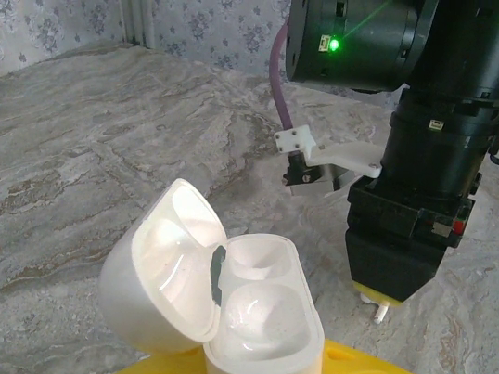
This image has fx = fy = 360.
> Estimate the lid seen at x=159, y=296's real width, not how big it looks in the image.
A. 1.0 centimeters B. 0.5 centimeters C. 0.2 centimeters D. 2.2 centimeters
D. 2.2 centimeters
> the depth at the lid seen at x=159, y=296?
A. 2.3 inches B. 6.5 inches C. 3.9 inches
A. 2.3 inches
